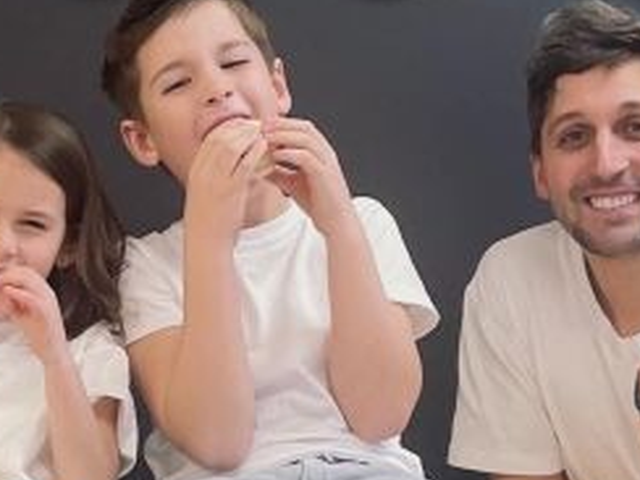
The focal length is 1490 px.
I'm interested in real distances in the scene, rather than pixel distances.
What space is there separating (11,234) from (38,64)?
485mm

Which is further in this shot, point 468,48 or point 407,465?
point 468,48

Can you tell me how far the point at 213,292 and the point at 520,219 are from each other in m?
0.76

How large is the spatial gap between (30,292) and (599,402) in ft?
2.69

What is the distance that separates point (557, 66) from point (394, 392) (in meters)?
0.52

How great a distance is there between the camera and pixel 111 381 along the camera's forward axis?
1.93m

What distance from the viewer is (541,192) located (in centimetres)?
220

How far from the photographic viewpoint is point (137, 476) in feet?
7.85

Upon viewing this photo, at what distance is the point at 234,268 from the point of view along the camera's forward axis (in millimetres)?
1884

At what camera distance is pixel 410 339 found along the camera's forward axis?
1930 mm

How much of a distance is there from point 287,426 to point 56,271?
1.27 feet

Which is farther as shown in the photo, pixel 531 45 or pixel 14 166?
pixel 531 45

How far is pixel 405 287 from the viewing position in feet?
6.55

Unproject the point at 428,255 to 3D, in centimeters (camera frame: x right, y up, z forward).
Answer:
(17, -3, 243)

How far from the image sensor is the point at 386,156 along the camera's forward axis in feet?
7.92

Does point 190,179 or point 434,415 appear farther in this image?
point 434,415

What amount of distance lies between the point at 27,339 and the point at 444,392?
0.81 m

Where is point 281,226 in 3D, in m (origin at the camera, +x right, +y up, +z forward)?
(-0.05, 0.02, 2.04)

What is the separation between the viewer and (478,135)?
2427 millimetres

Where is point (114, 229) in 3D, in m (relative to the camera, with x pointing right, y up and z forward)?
(-0.29, 0.02, 2.07)

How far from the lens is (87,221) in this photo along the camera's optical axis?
2.01m
